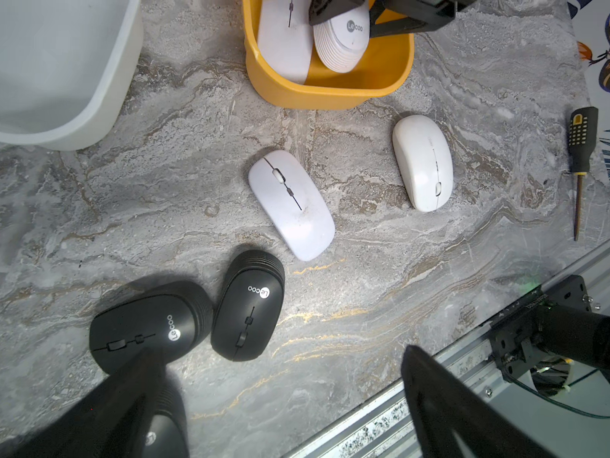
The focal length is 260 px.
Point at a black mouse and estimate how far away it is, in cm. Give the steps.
Location: (251, 304)
Opposite edges: (221, 299), (279, 314)
Size in pixels = √((279 − 221)² + (314 − 299)²) = 60 px
Physical size ≈ 5.5 cm
Distance = focal length × physical size / size in pixels = 260 × 5.5 / 60 = 23.8 cm
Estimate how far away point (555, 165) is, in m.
0.400
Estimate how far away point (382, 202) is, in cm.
30.7
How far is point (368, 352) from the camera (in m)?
0.297
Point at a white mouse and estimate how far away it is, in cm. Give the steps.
Location: (284, 188)
Opposite edges: (263, 157), (324, 249)
Size in pixels = √((324 − 263)² + (249 − 157)²) = 110 px
Physical size ≈ 10.7 cm
Distance = focal length × physical size / size in pixels = 260 × 10.7 / 110 = 25.3 cm
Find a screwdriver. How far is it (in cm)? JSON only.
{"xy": [583, 118], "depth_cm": 39.1}
